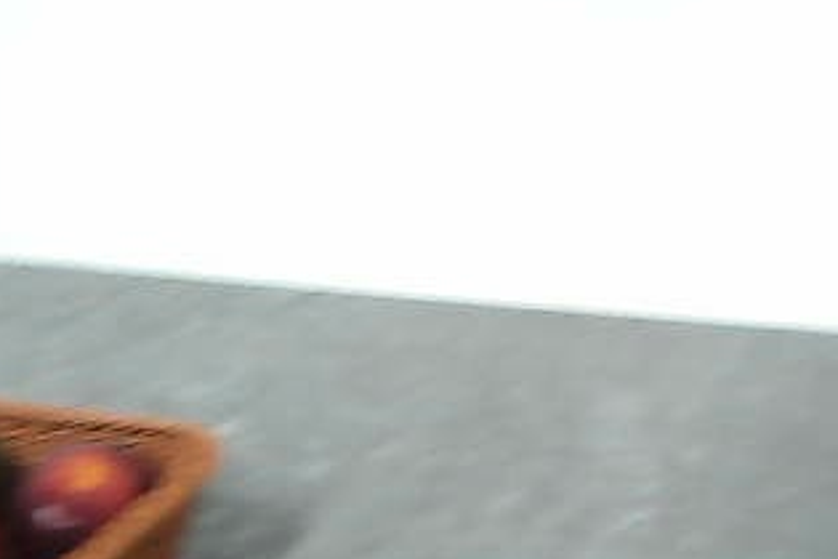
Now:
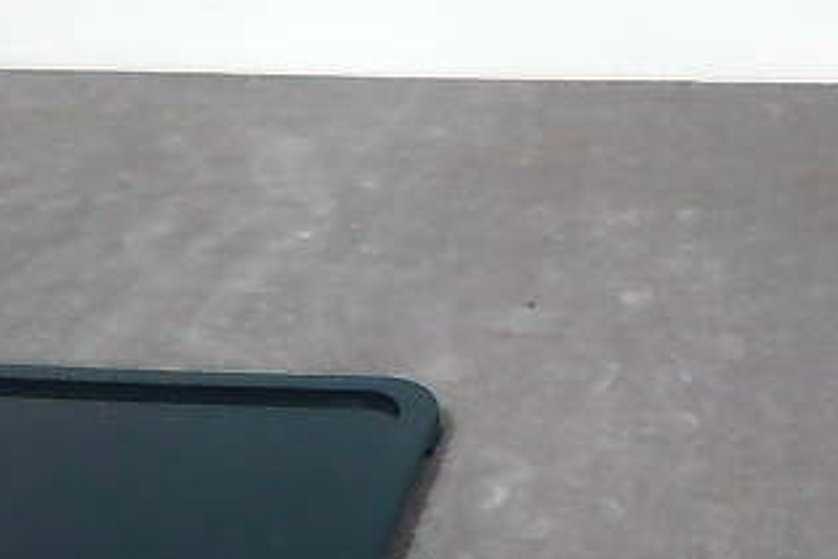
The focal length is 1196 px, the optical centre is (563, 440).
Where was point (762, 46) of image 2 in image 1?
out of view
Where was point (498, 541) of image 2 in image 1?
out of view
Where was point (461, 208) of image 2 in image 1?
[777, 498]
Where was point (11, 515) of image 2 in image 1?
out of view
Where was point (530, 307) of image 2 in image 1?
out of view
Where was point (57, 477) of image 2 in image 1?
out of view
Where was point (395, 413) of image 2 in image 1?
out of view
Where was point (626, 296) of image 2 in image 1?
out of view
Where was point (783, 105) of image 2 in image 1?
out of view
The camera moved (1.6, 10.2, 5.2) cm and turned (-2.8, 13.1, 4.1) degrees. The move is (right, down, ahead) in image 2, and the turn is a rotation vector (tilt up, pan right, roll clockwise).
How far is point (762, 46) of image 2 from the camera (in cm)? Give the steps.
Match in image 1: out of view, so can't triangulate
Estimated depth ≈ 68.1 cm
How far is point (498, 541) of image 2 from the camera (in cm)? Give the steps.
Match in image 1: out of view, so can't triangulate
Estimated depth ≈ 33.9 cm
